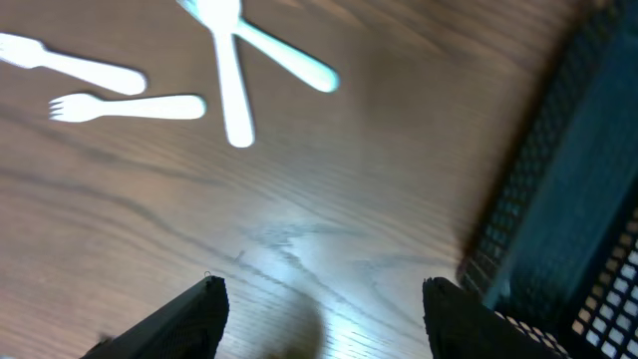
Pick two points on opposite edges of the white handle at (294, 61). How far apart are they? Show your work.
True span ≈ 10.9 cm
Edges: (237, 26), (337, 87)
Span in pixels = √((337 − 237)² + (87 − 26)²) = 117 px
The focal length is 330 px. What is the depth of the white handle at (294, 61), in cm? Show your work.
Distance from the camera = focal length × true span ÷ span in pixels = 330 × 10.9 ÷ 117 = 30.7 cm
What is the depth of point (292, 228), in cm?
31.7
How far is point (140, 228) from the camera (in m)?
0.33
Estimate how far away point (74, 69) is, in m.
0.32
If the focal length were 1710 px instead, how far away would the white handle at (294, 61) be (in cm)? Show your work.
Distance from the camera = focal length × true span ÷ span in pixels = 1710 × 10.9 ÷ 117 = 159.3 cm
